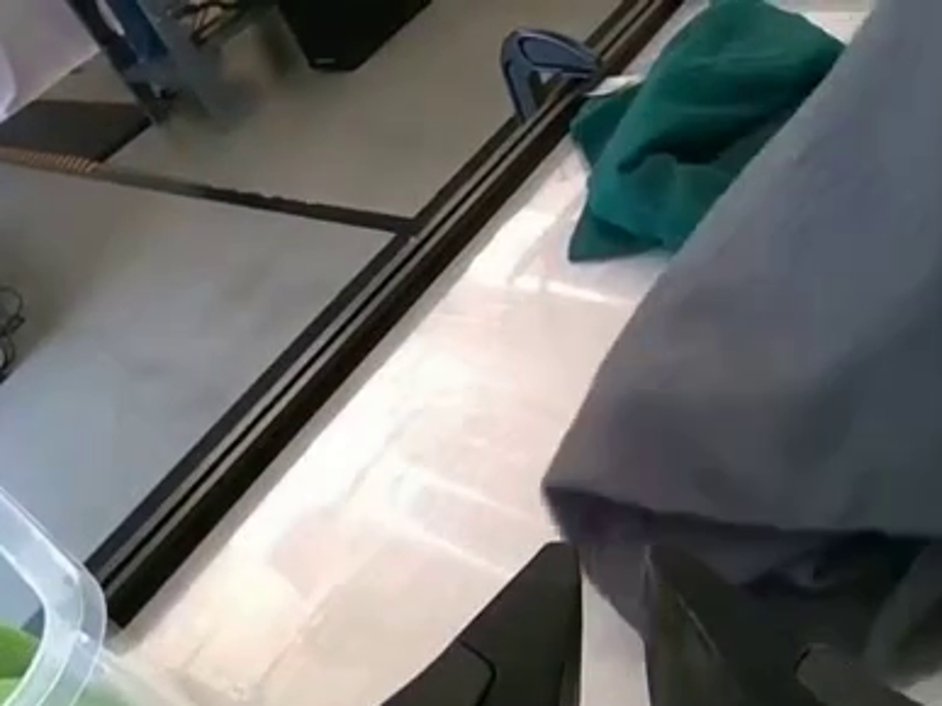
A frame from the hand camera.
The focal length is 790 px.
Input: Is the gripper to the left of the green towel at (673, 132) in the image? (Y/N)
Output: Y
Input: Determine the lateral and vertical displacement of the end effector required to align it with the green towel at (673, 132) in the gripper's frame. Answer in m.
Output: Go 0.06 meters to the right and 0.07 meters up.
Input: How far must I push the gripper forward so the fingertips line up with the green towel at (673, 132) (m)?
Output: Something like 0.40 meters.
